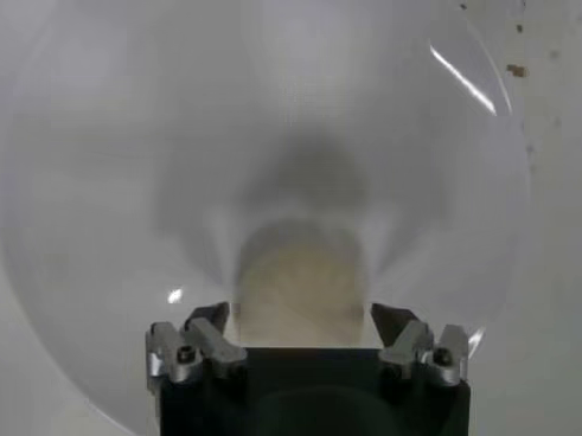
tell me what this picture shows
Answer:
a dark gripper with metal joints has a pale beige, rounded object between its fingers, above a large glossy white round dish on a light surface.
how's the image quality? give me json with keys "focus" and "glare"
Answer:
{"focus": "soft and a bit blurry", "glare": "a few bright reflections"}
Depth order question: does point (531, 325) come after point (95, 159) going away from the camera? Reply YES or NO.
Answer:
YES
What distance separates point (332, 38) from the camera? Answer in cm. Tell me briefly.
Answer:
Measured from the camera, point (332, 38) is 23.9 cm away.
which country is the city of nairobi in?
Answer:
kenya
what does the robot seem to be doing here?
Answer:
it seems to be holding a pale, rounded object over a shiny white round dish, either picking it up or putting it down.
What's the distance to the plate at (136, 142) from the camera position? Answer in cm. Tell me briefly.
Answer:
The camera sees the plate at (136, 142) at a depth of 23.6 cm.
